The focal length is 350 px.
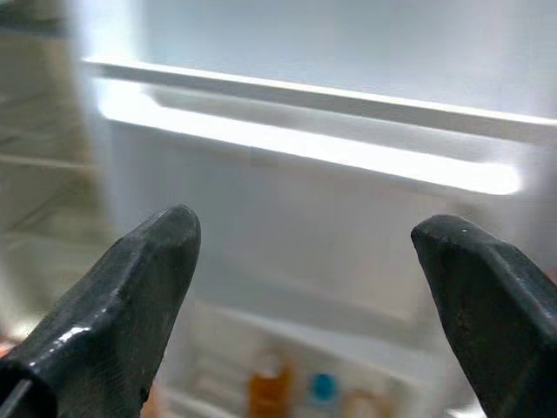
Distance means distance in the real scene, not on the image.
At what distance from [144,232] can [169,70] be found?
218mm

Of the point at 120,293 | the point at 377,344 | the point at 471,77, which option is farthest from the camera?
the point at 377,344

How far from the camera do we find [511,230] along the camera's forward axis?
0.211 metres

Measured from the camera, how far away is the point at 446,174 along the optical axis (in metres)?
0.214

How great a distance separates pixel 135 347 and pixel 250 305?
349 mm

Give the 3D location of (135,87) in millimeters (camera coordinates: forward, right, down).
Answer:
(287, -117, -97)

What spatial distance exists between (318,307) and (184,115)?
10.06 inches

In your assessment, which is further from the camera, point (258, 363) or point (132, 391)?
point (258, 363)

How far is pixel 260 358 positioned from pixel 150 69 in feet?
1.361

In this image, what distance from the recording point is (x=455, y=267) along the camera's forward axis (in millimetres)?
81

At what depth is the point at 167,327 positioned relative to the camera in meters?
0.079

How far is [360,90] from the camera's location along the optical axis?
0.258 meters

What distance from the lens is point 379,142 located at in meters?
0.230

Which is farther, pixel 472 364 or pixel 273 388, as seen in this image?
pixel 273 388

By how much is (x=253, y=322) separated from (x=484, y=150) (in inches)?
11.13

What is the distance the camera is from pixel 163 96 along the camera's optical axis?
281mm

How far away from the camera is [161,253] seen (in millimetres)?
72

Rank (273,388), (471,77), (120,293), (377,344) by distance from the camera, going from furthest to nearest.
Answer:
(273,388), (377,344), (471,77), (120,293)

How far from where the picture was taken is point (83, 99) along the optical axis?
28.7cm

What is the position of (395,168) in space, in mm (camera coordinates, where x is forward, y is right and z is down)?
(224, 75, -24)

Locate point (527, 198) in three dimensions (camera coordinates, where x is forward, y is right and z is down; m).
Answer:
(0.200, 0.143, -0.004)
